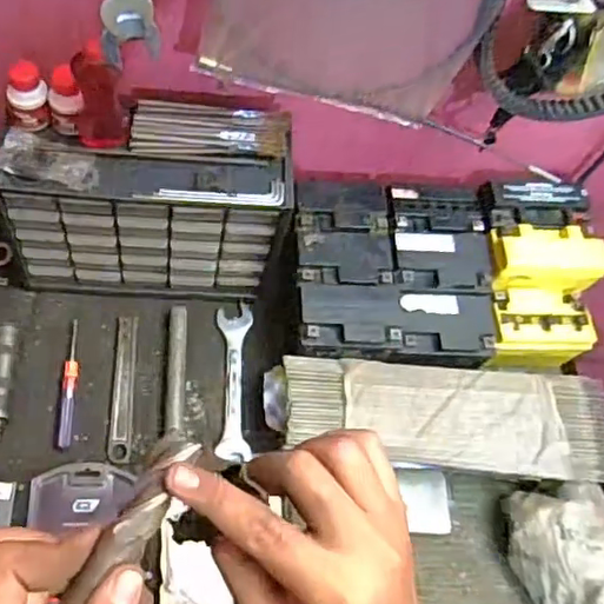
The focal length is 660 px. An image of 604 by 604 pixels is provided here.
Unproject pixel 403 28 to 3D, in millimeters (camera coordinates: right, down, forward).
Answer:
(77, -217, 534)

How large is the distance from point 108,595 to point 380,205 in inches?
24.15

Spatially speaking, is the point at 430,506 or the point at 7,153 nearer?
the point at 7,153

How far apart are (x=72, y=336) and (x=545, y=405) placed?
1.718ft

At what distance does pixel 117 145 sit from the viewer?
623mm

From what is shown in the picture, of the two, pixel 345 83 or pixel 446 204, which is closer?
pixel 345 83

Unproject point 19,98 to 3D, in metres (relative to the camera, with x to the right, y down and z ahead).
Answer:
(-0.271, -0.196, 0.588)

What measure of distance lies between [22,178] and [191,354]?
29.0cm

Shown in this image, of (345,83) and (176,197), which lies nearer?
(345,83)

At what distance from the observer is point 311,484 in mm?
308

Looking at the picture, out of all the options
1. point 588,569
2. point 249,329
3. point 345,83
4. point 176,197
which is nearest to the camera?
point 345,83

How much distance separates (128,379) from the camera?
0.744m

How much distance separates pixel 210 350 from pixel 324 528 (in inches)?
19.47

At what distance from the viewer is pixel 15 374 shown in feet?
2.307

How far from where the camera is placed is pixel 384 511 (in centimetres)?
32.5

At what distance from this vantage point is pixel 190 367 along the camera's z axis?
0.769 metres

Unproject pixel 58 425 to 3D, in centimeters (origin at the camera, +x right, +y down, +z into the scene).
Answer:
(-26.9, 13.6, 69.7)

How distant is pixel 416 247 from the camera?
0.786 metres

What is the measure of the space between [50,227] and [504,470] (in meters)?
0.529

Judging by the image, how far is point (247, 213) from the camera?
2.164 ft

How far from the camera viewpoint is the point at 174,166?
636 millimetres

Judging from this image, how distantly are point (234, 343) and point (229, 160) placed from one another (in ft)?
0.783

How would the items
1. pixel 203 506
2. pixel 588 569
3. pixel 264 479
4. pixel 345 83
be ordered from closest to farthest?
pixel 203 506
pixel 264 479
pixel 345 83
pixel 588 569
